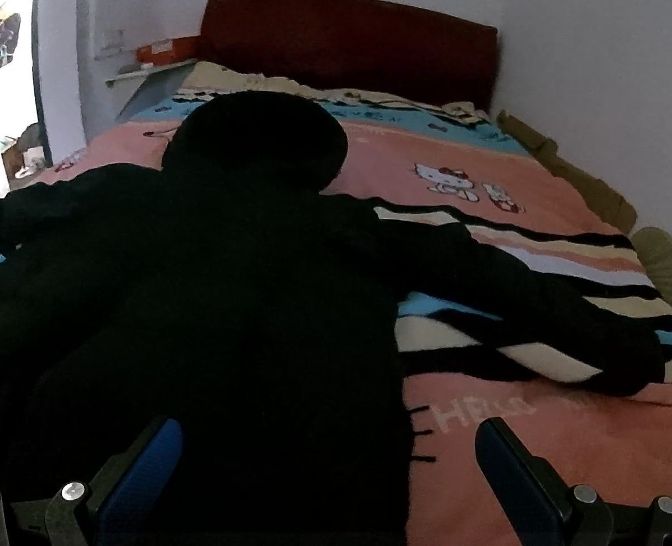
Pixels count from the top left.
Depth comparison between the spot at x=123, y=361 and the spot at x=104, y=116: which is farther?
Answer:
The spot at x=104, y=116
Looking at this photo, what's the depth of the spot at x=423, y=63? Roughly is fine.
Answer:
56 inches
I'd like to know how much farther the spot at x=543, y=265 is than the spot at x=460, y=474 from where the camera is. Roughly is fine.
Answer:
12 inches
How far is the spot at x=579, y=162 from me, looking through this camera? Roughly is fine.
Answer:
33 inches
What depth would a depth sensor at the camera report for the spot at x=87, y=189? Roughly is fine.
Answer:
16 inches
